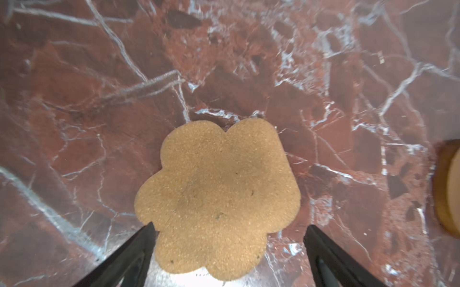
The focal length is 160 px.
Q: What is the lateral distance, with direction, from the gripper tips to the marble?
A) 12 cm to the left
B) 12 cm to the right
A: B
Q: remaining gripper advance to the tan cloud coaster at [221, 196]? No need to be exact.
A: 3 cm.
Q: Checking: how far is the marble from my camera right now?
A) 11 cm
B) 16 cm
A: B
